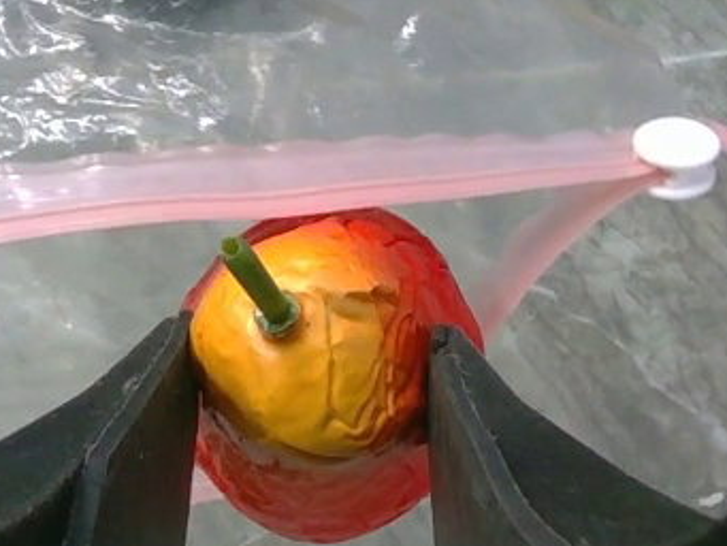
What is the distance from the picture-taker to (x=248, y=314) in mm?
126

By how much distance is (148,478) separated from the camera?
10.2 cm

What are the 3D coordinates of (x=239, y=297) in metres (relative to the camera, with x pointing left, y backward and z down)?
(0.017, -0.127, 0.003)

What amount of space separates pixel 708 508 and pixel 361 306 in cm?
22.5

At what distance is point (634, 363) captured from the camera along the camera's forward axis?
31.8 centimetres

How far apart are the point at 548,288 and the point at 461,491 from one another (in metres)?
0.23

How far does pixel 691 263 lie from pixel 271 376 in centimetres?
23.6

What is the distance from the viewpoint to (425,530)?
1.028 feet

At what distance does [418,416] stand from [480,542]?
0.161 feet

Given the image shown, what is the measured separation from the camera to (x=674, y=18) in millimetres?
340

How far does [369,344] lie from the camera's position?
0.13m

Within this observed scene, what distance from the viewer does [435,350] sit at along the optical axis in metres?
0.13

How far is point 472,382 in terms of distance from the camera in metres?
0.12

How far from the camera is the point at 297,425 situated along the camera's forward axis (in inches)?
4.86

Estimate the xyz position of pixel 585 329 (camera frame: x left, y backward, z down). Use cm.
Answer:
(-7.6, -32.1, 1.9)

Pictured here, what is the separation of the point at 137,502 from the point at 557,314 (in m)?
0.24

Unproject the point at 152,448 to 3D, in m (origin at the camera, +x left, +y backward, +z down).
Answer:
(0.024, -0.105, 0.020)
